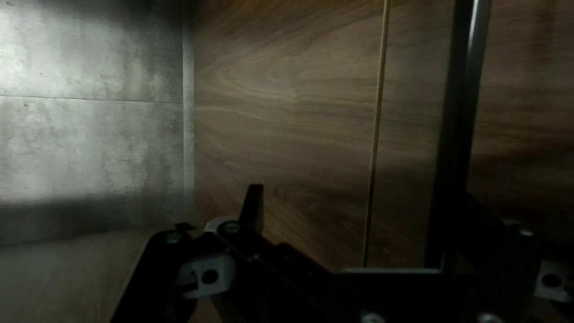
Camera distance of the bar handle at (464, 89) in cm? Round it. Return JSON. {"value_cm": 13}
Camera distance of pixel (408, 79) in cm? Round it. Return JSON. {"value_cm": 20}
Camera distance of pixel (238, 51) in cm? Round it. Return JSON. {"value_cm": 46}
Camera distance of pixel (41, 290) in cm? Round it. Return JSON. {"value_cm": 47}
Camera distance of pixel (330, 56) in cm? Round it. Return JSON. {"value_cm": 27}
